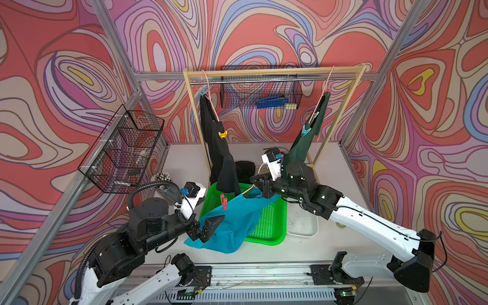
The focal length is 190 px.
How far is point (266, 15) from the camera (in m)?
0.76
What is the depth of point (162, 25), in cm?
77.1
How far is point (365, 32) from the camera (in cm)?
79.6
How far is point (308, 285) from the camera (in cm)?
73.4
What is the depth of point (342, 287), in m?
0.75
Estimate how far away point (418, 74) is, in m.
0.72
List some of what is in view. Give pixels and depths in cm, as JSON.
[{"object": "wooden clothes rack frame", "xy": [188, 73], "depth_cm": 60.6}, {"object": "metal rail base", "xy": [245, 284], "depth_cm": 74.3}, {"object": "black t-shirt", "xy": [225, 174], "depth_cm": 68.1}]
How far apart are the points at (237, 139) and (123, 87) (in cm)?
67.0
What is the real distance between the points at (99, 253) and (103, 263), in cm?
2.1
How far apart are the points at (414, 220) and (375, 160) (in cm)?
32.5
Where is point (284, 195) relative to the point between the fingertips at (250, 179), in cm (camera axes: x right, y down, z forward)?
10.2, 4.0, -9.3
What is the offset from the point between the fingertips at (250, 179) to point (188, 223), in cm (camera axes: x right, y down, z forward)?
-16.2, 9.2, -20.4
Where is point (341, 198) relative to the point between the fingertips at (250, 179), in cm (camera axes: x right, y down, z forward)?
24.0, 3.3, -17.3
